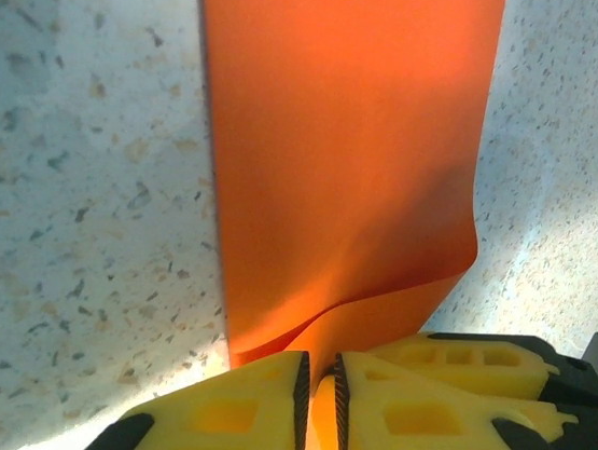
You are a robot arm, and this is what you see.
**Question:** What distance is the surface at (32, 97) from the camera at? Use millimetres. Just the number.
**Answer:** 63

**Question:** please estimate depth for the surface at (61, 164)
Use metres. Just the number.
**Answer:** 0.068

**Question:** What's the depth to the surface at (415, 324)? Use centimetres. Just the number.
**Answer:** 14.2

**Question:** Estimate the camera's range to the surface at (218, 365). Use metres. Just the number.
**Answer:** 0.104

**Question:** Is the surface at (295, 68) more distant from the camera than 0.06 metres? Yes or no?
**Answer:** yes

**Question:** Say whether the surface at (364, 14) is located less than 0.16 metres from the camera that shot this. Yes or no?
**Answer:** yes

